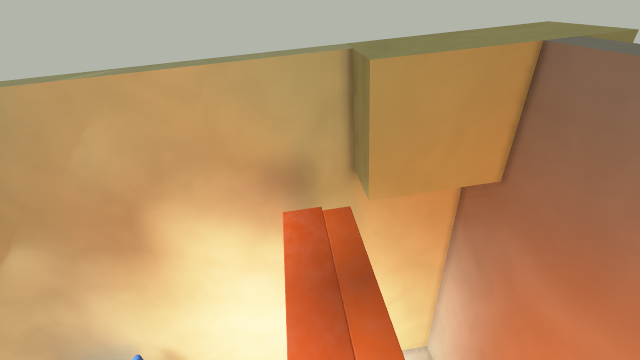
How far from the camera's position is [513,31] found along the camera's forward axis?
124.6 centimetres

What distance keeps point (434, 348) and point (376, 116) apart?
2.28 metres

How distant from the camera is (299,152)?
1.45 metres

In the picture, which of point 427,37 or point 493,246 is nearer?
point 427,37

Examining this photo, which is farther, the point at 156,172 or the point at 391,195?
the point at 156,172

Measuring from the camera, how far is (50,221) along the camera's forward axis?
1.47 meters

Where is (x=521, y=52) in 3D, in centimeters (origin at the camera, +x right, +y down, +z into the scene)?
(72.5, -45.9, 105.0)

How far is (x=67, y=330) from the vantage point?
191.7 centimetres

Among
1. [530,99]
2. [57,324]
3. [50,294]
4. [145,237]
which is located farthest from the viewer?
[57,324]

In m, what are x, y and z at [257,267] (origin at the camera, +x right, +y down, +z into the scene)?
(-0.393, 0.550, 1.834)

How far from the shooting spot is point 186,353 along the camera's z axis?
222.4 centimetres

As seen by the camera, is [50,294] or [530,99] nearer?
[530,99]

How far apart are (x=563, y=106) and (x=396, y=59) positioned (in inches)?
23.24

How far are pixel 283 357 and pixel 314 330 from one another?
2.13 meters

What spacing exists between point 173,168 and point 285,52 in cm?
76.0

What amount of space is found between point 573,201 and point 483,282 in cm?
78.2

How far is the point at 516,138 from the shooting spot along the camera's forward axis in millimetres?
1227

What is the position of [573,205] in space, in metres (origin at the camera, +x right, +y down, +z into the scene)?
(0.877, 0.088, 1.010)

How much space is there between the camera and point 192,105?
126.3cm

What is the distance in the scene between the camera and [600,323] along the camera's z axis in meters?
0.97

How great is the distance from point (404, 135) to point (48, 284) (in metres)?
2.13

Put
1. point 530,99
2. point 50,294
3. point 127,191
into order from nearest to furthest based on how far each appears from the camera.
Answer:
point 530,99 < point 127,191 < point 50,294

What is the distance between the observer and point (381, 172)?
1.25 meters
